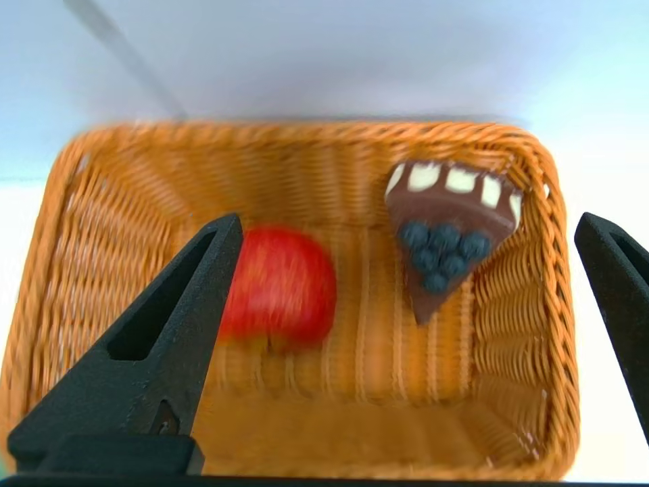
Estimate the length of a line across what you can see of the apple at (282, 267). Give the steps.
Real size ≈ 6.0 cm
Endpoints: (275, 336), (287, 229)
Size in pixels = √((287 − 275)² + (336 − 229)²) = 108 px
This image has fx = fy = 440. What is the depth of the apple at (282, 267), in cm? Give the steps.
Distance = focal length × real size / size in pixels = 440 × 6.0 / 108 = 24.4 cm
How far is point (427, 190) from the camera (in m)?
0.234
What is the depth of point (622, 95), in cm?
24.7
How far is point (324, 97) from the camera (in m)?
0.244
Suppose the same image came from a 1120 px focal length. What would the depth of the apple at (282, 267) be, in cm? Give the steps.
Distance = focal length × real size / size in pixels = 1120 × 6.0 / 108 = 62.2 cm
